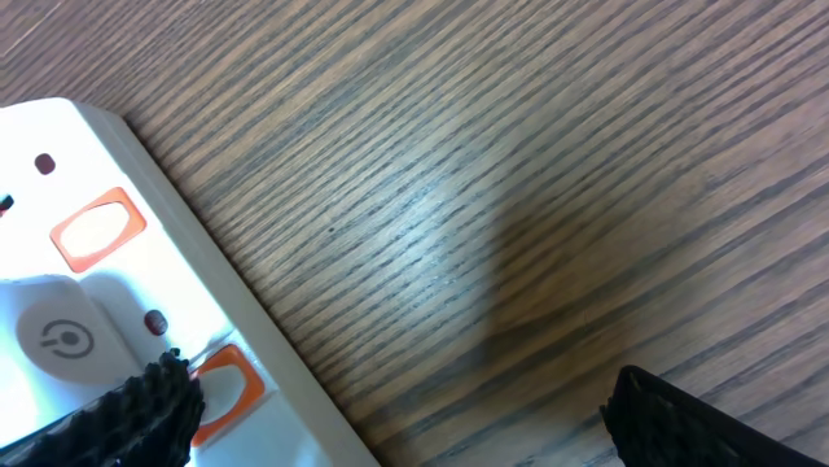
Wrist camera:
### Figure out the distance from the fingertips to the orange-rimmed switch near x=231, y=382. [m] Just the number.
0.047

